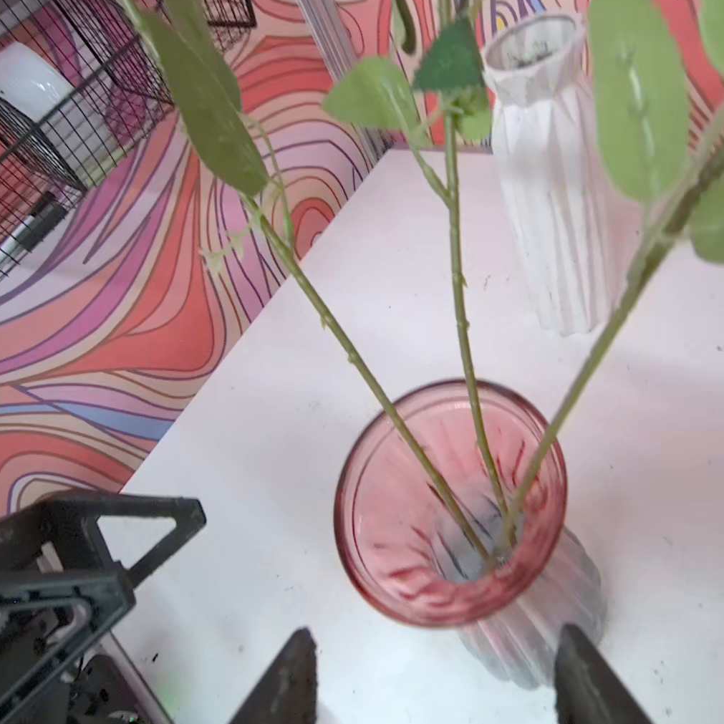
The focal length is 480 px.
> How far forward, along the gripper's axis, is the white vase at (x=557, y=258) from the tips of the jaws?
About 33.3 centimeters, forward only.
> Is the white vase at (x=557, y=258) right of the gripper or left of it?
Right, no doubt.
